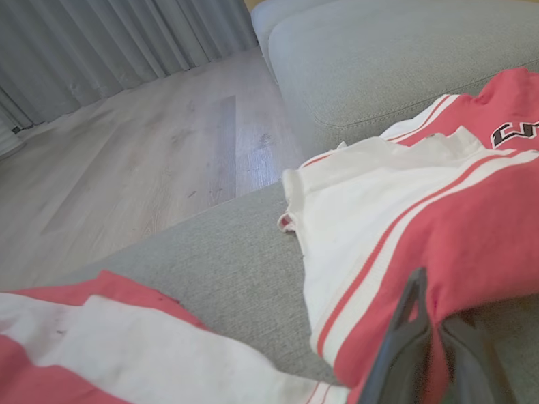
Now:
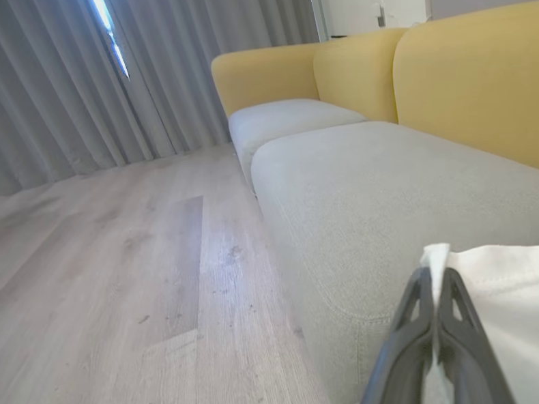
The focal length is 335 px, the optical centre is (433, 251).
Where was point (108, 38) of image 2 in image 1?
out of view
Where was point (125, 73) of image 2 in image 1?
out of view
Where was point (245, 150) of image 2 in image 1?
[264, 35]
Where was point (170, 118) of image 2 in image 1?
[198, 23]
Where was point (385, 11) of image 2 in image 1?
out of view
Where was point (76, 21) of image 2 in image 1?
out of view
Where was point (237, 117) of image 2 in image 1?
[257, 9]
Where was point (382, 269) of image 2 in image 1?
[361, 85]
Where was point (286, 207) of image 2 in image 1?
[290, 62]
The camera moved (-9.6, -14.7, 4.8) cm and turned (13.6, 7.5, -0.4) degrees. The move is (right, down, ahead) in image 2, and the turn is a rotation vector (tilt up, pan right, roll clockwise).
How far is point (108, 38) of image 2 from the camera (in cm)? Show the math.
Same point in image 1: out of view, so can't triangulate
Depth by eye ~ 221.9 cm
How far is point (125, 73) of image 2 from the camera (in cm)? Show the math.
Same point in image 1: out of view, so can't triangulate
Depth by eye ~ 234.5 cm
